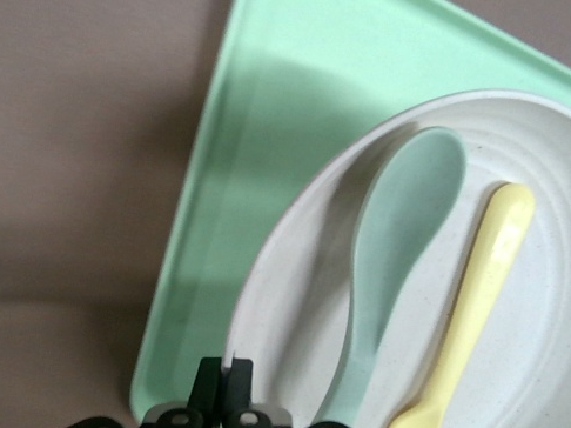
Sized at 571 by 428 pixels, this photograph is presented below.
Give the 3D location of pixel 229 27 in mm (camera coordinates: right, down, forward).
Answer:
(-24, -79, 194)

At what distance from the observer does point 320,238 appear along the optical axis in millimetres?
174

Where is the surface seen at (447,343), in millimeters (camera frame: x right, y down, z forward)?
(75, 61, 215)

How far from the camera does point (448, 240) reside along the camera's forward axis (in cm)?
20.5

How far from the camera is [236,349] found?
6.59 inches

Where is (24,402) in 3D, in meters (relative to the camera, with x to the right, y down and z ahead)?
(-0.130, 0.094, 0.213)

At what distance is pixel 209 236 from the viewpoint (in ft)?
0.730

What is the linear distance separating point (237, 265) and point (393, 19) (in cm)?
14.5

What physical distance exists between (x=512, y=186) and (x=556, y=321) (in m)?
0.082

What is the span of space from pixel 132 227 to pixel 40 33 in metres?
0.088

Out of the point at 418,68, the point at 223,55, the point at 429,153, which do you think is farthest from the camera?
the point at 418,68

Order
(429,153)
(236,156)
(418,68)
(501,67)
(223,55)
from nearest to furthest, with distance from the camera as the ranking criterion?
1. (429,153)
2. (223,55)
3. (236,156)
4. (418,68)
5. (501,67)

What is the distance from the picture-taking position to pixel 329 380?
0.639 ft

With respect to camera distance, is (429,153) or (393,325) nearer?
(429,153)

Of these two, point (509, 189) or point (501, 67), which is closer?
point (509, 189)

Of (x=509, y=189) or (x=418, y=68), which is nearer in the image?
(x=509, y=189)

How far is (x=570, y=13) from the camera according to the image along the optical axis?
28.8 centimetres

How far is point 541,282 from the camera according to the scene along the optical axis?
22.8cm

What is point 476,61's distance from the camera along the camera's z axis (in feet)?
0.870

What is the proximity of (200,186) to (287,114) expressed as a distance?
0.177 feet

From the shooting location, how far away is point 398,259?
0.176m

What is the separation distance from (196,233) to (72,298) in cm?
6.6

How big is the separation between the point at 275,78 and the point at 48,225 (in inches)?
4.78
